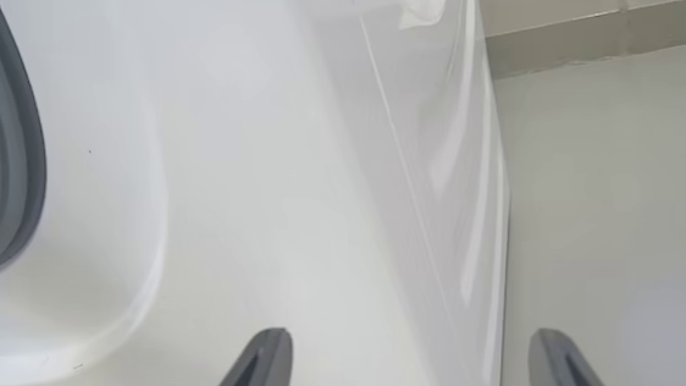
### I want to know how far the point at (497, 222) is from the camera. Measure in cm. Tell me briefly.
Close to 53.8 cm.

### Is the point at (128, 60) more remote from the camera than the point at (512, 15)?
no

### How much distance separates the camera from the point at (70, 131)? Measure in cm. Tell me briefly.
26.2 cm from the camera.

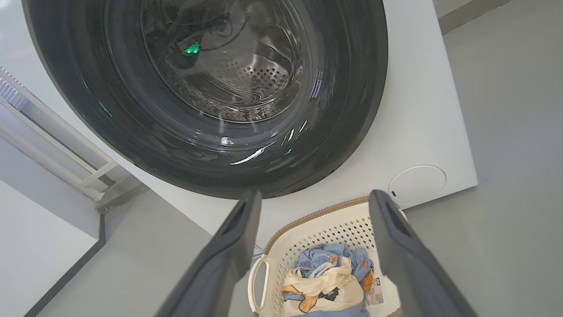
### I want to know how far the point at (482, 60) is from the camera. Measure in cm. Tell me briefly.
Close to 70.9 cm.

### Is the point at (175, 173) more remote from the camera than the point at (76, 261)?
no

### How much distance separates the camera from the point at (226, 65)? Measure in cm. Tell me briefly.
41.9 cm from the camera.

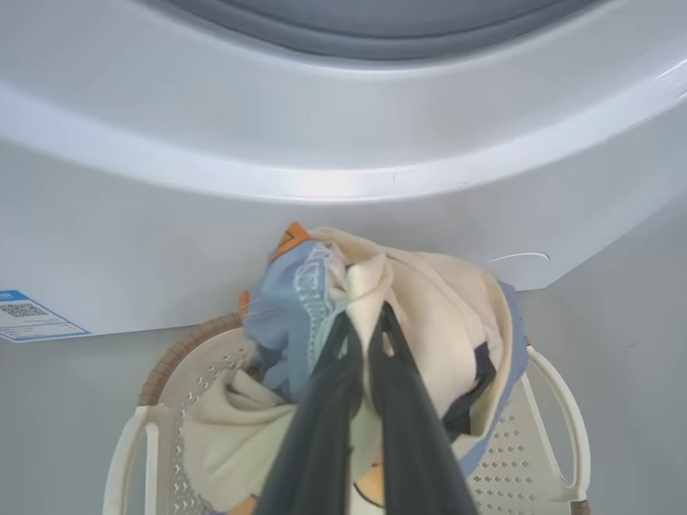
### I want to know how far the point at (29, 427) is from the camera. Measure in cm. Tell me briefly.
Close to 31.3 cm.

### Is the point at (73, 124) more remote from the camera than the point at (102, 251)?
no

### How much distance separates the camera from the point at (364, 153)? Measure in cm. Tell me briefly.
18.2 cm from the camera.

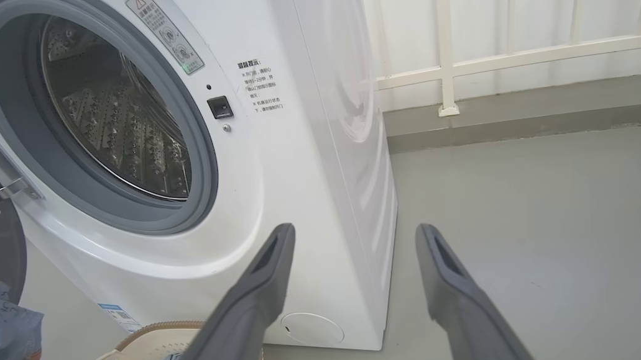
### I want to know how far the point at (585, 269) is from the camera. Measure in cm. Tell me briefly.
Close to 48.3 cm.

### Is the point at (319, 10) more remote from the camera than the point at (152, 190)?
no

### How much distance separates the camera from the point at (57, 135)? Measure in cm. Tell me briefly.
45.9 cm from the camera.

